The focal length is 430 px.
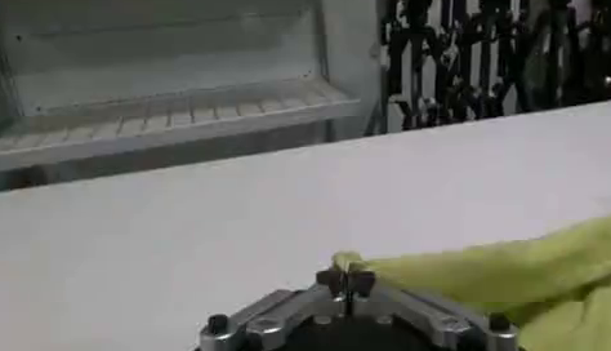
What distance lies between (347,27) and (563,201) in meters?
0.835

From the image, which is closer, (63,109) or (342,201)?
(342,201)

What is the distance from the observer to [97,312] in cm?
30.9

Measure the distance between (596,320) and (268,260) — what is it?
23.1 cm

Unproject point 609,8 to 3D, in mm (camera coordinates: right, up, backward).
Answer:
(913, 502, -1235)

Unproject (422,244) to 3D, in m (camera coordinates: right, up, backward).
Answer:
(0.097, -0.057, -0.351)

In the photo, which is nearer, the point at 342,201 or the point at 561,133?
the point at 342,201

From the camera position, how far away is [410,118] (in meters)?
1.248

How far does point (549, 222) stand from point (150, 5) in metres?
1.201

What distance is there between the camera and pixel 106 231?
42.3cm

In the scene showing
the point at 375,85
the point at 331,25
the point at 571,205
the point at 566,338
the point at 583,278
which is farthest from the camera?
the point at 331,25

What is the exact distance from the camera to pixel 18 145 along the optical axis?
965 millimetres

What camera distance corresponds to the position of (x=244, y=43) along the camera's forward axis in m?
1.325

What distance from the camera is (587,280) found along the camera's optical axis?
0.285 metres

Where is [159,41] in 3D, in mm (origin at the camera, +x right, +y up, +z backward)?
(-430, 392, -1259)

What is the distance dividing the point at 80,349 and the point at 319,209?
23.1 centimetres

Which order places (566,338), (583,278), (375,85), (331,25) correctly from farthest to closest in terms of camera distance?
1. (331,25)
2. (375,85)
3. (583,278)
4. (566,338)

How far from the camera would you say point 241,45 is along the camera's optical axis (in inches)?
52.20

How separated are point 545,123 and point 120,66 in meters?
1.124

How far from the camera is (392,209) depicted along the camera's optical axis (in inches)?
16.26

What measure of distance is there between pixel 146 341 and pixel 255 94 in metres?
1.005

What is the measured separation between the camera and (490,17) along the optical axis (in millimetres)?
1279

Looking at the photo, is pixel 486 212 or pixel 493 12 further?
pixel 493 12
